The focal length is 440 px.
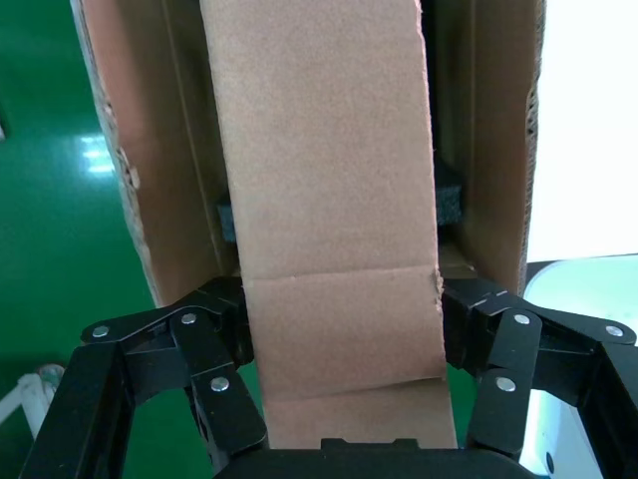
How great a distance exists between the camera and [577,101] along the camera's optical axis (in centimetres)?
47.0

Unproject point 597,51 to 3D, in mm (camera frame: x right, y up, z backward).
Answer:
(286, 193, -450)

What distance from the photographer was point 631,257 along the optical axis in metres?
0.552

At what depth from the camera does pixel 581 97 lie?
18.45 inches

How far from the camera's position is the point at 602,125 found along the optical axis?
477 millimetres

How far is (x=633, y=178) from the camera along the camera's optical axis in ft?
1.625

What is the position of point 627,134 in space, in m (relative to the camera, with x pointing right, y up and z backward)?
(0.338, 0.115, -0.479)

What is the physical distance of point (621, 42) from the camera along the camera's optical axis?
445mm

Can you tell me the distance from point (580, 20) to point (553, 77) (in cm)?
5.6

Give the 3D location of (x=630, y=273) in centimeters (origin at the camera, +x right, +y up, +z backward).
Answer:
(40.2, -4.5, -56.2)

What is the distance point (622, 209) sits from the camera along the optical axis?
0.509 metres

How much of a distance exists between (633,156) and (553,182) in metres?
0.086

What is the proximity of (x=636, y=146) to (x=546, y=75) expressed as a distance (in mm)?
132

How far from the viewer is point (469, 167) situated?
464 millimetres

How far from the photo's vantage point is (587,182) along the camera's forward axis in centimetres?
50.1
